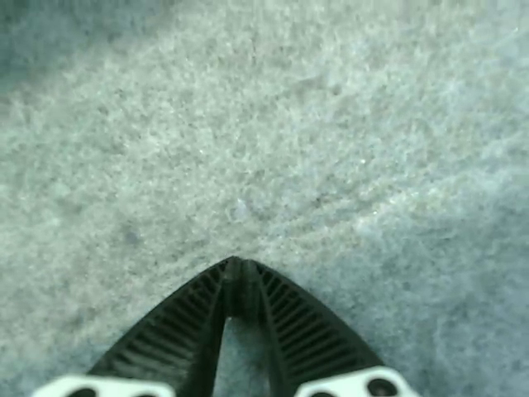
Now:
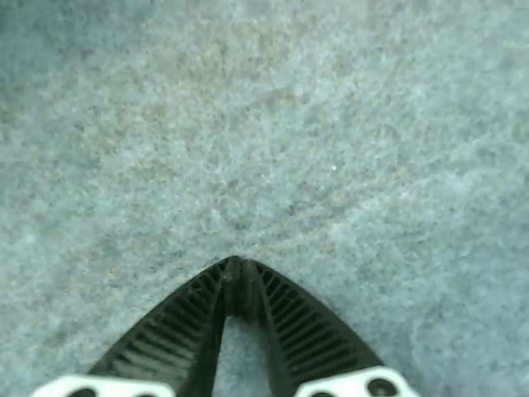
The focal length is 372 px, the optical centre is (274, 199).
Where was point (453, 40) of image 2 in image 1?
[488, 37]
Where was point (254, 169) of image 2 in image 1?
[281, 160]
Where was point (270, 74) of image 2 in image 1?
[302, 63]
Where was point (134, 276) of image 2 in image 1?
[155, 264]
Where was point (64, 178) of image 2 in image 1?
[86, 162]
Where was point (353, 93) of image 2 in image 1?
[385, 86]
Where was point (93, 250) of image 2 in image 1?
[115, 236]
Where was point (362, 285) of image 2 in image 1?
[386, 281]
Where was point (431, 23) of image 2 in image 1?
[468, 18]
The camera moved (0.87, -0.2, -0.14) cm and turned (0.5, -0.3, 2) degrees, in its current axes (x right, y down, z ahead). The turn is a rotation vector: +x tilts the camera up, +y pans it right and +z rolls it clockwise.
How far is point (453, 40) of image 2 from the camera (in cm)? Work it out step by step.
Match in image 1: (488, 37)
Lens distortion: small
With the camera's turn undone = (488, 37) rotated by (-0.5, 0.3, -2) degrees = (484, 33)
Parallax in x = 484 − 453 = 31 px
Pixels from centre = 484 − 274 = 210 px
Depth = (focal length × move right − pixels from centre × move ahead) / parallax = (372 × 0.87 − 210 × (-0.14)) / 31 = (323.64 − (-29.4)) / 31 = 353.04 / 31 = 11.4 cm
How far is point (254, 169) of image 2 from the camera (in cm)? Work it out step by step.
Match in image 1: (281, 160)
Lens distortion: small
With the camera's turn undone = (281, 160) rotated by (-0.5, 0.3, -2) degrees = (282, 163)
Parallax in x = 282 − 254 = 28 px
Pixels from centre = 282 − 274 = 8 px
Depth = (focal length × move right − pixels from centre × move ahead) / parallax = (372 × 0.87 − 8 × (-0.14)) / 28 = (323.64 − (-1.12)) / 28 = 324.76 / 28 = 11.6 cm
